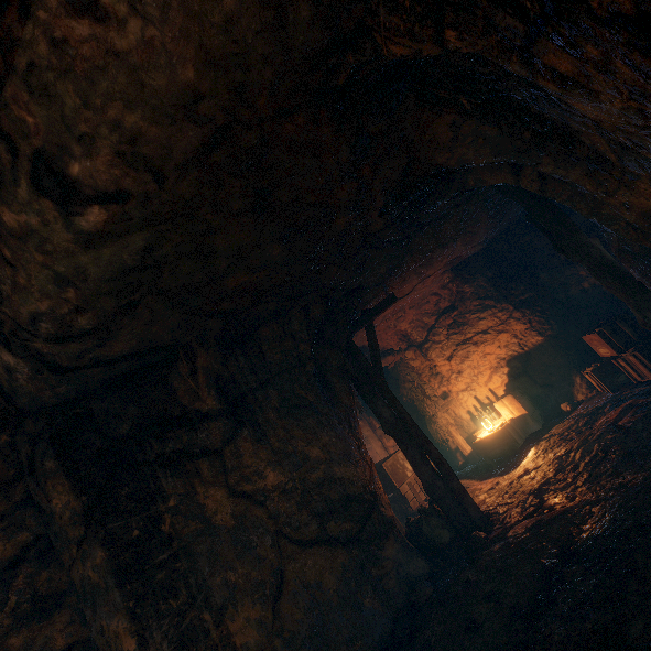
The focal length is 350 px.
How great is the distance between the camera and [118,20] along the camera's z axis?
203 cm

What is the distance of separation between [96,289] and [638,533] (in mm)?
5429

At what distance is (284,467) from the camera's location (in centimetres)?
509

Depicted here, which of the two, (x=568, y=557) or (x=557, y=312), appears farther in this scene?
(x=557, y=312)

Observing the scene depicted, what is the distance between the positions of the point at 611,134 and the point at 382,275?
179 inches

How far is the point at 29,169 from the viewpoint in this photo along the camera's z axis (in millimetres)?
2549

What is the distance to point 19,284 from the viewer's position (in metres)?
3.15

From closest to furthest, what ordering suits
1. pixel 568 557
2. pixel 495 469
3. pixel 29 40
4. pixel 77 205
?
1. pixel 29 40
2. pixel 77 205
3. pixel 568 557
4. pixel 495 469

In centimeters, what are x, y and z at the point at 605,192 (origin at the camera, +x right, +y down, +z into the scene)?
(270, -128, 341)

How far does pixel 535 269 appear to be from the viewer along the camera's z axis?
930cm

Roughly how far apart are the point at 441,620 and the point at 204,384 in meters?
4.06

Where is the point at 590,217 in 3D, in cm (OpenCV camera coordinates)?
(326, -132, 434)

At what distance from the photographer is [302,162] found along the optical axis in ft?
11.0

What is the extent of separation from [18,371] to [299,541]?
12.9 feet

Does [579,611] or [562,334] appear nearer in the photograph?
[579,611]

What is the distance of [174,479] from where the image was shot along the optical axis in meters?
4.13

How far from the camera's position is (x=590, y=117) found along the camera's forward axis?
235cm

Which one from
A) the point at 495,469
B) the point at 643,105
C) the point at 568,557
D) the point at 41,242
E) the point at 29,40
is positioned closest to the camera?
the point at 643,105

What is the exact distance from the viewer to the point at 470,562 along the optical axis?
480 cm

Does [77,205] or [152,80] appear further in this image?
[77,205]

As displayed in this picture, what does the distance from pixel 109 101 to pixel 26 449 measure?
3.84 meters

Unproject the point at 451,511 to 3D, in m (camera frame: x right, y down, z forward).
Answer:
(2.11, 3.14, 5.89)

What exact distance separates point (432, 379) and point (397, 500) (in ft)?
12.5
